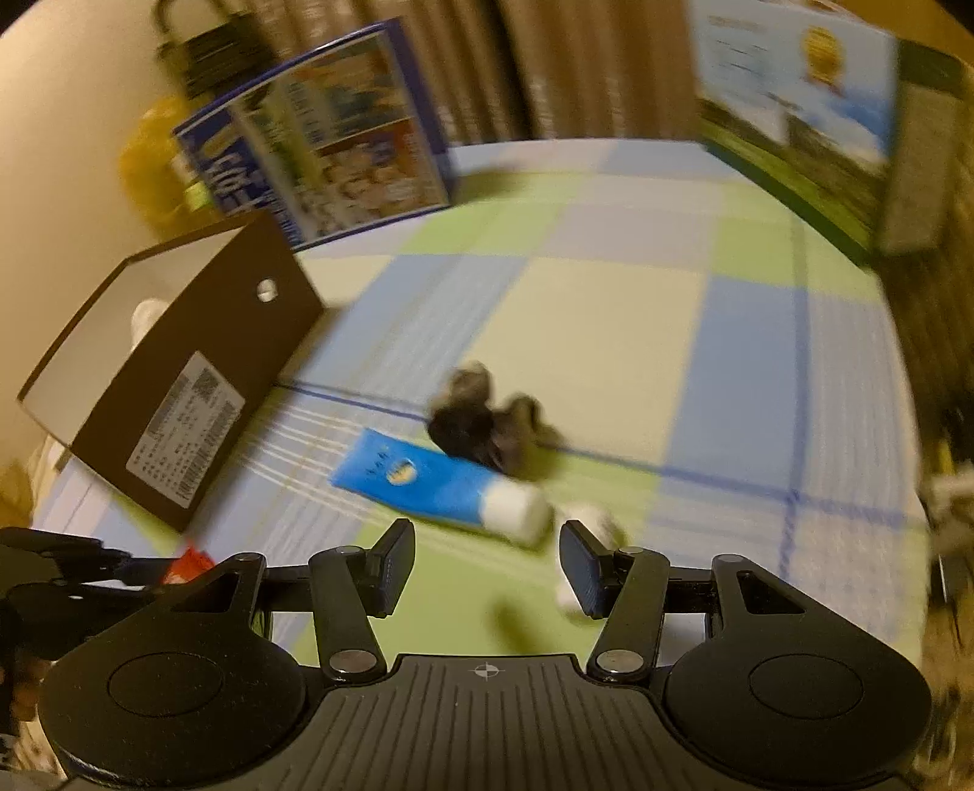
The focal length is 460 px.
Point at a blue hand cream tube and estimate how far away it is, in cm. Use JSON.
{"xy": [414, 479], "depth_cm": 25.4}
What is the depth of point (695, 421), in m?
0.237
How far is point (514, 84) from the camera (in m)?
1.230
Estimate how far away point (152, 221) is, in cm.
127.4
